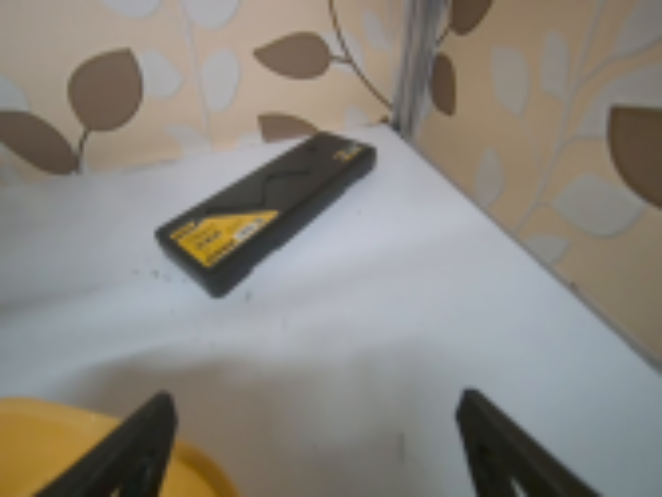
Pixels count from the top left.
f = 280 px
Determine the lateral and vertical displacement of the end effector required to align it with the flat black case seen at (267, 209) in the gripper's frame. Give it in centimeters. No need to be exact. left 4, then up 0
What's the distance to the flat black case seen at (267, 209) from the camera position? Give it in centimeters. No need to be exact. 26
